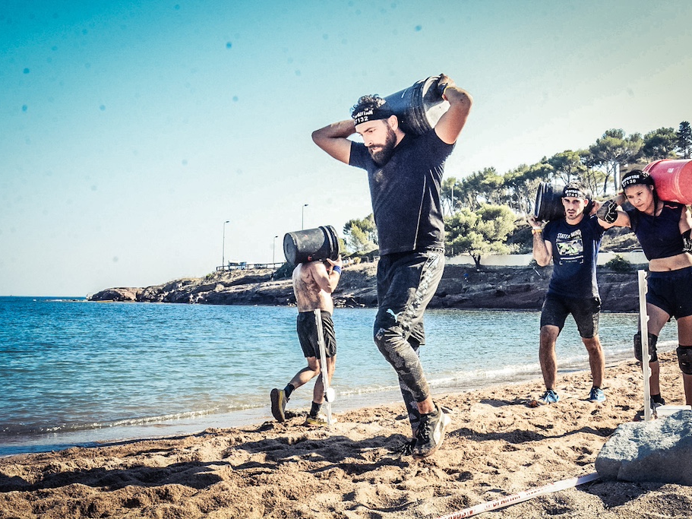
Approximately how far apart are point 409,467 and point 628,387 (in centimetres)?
413

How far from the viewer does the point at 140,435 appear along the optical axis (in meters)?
6.07

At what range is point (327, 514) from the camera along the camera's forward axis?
273 centimetres

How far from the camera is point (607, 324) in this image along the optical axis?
23455 mm

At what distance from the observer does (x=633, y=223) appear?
4.58 metres

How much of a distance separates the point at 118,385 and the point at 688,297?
897 centimetres

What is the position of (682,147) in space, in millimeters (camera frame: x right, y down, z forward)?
(44434, -14841, 70043)

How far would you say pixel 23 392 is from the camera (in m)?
9.28

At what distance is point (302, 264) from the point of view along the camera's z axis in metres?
5.77

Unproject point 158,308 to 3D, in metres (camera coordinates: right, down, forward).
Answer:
(-21.61, 5.70, 62.87)

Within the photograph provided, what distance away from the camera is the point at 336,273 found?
5708mm

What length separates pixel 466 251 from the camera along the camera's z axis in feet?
189

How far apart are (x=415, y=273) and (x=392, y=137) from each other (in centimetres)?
89

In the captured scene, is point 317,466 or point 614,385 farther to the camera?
point 614,385

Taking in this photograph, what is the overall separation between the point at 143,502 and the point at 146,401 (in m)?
5.43

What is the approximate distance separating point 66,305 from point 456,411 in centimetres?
8611

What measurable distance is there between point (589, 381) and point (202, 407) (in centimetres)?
528

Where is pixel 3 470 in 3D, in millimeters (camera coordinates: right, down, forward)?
(-2444, 1508, 3923)

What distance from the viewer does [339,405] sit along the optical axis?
24.1ft

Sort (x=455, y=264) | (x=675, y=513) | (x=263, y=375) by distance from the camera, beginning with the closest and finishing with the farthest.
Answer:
(x=675, y=513) → (x=263, y=375) → (x=455, y=264)

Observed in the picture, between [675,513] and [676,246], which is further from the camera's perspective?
[676,246]

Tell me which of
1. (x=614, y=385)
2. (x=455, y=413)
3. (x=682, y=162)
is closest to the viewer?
(x=682, y=162)

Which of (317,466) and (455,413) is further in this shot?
(455,413)
